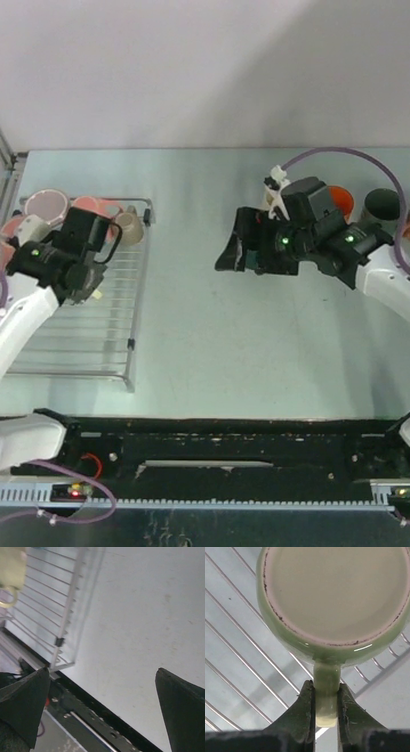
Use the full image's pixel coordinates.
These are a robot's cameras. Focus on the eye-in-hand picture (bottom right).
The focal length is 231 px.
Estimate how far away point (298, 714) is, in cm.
9.0
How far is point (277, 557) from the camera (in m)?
0.11
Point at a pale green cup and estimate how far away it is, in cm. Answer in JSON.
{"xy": [338, 584], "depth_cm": 10.6}
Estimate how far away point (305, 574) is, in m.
0.11
